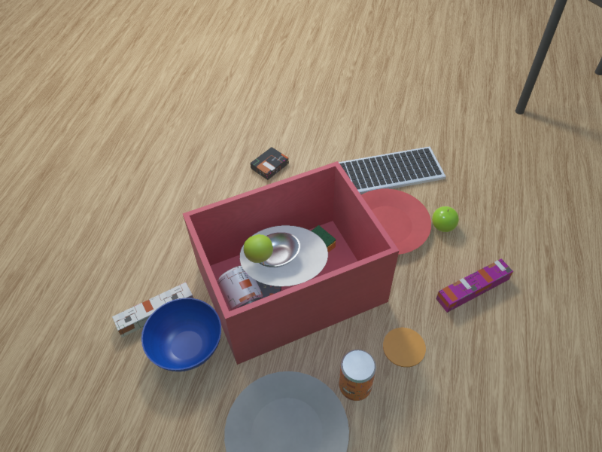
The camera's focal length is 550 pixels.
<question>How much further away from here is the point at (34, 181) than the bowl @ (282, 249)?</question>
<answer>Approx. 0.30 m</answer>
<question>Distance of the keyboard @ (393, 169) from the lens?</question>
<answer>Approx. 1.63 m</answer>
<question>From this vantage point, how far off is the box @ (474, 285)?</question>
<answer>Approx. 1.35 m</answer>
<question>Is the jar @ (238, 288) farther from the camera than the point at (310, 157)? Yes or no?</question>
<answer>No</answer>
<question>how far the jar @ (238, 288) from the bowl @ (282, 249)</question>
<answer>Approx. 0.15 m</answer>
<question>Compute the depth of the point at (440, 355) in camera coordinates.</question>
<answer>Approx. 1.28 m</answer>
